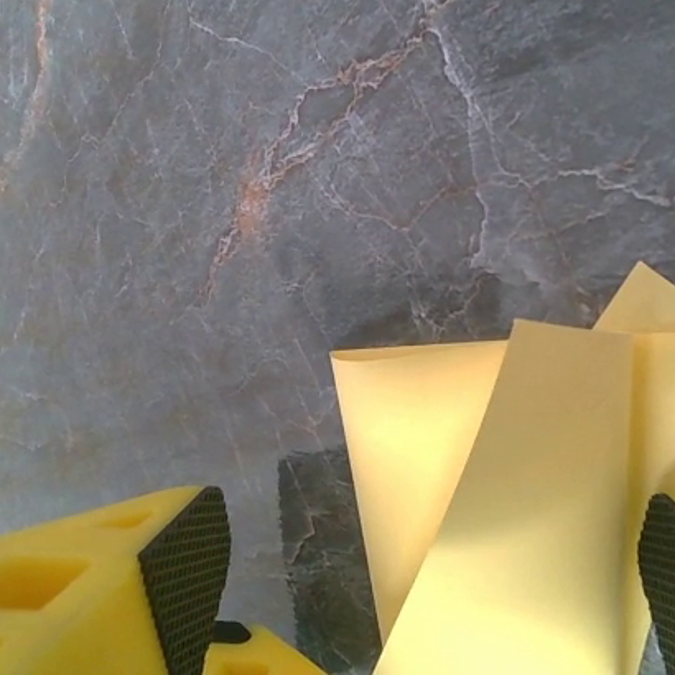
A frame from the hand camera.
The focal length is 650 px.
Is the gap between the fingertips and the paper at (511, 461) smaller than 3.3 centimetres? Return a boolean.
true

